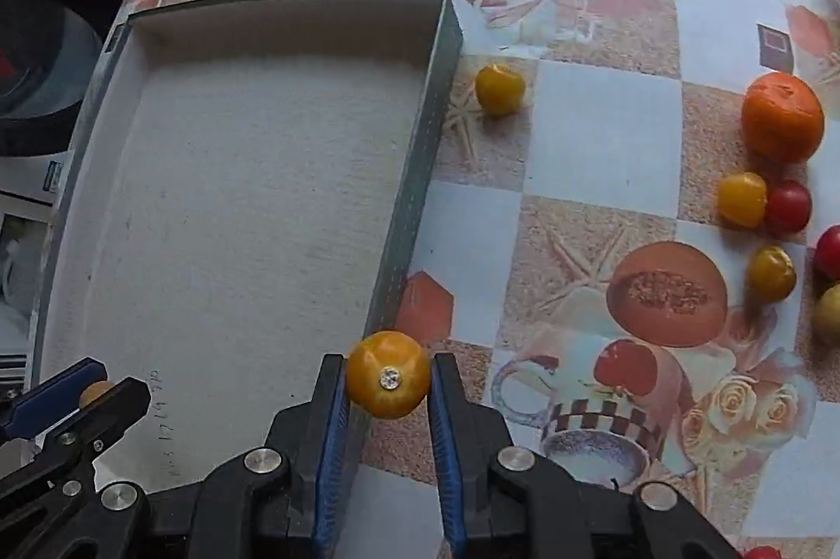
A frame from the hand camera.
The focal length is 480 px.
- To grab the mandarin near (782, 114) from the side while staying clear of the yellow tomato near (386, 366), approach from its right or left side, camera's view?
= right
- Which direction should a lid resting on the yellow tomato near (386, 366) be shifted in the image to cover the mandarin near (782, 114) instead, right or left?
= right
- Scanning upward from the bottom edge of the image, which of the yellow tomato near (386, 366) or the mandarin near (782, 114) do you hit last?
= the mandarin
